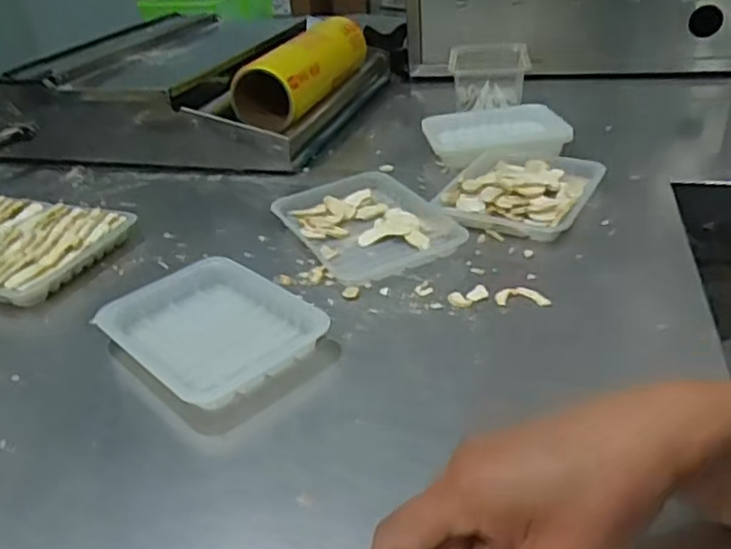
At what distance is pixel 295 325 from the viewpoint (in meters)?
0.523

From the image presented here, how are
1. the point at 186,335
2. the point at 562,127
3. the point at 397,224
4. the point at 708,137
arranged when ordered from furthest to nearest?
1. the point at 708,137
2. the point at 562,127
3. the point at 397,224
4. the point at 186,335

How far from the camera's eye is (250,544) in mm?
368

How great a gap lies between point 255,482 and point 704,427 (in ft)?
0.817

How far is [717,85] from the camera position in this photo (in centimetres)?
111.0

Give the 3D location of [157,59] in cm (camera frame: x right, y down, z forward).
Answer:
(-31.3, -32.3, 100.2)

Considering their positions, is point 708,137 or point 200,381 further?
point 708,137

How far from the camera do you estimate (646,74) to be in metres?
1.125

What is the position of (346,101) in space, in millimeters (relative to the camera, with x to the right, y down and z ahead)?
(-29, -263, 1016)

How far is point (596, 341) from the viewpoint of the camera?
1.671 feet

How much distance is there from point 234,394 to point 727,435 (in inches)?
12.02

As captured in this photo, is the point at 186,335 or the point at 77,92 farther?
the point at 77,92

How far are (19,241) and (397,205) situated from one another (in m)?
0.382

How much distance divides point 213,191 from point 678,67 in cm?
80.7

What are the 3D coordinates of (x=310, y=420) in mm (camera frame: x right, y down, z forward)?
(-37, 97, 444)

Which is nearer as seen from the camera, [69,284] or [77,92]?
[69,284]

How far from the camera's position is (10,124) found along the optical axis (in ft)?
3.030

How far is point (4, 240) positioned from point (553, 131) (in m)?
0.651

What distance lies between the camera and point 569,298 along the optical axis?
0.548 meters

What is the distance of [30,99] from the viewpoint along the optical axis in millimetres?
893

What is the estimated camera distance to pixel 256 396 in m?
0.467

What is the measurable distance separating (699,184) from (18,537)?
28.31 inches

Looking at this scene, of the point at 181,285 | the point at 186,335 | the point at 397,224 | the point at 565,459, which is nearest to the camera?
the point at 565,459
